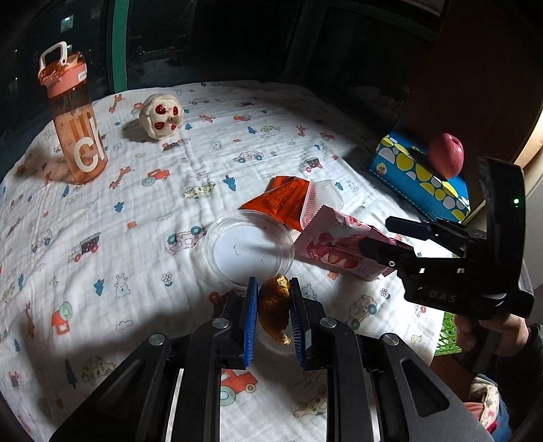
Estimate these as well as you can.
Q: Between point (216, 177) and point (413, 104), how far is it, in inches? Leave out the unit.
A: 19.3
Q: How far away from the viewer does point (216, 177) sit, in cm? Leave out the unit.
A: 29.0
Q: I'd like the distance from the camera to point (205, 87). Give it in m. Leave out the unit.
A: 0.470
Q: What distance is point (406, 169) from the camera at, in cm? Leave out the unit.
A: 31.5
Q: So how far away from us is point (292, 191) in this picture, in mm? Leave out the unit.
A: 263
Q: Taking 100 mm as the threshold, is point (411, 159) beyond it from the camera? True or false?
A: true
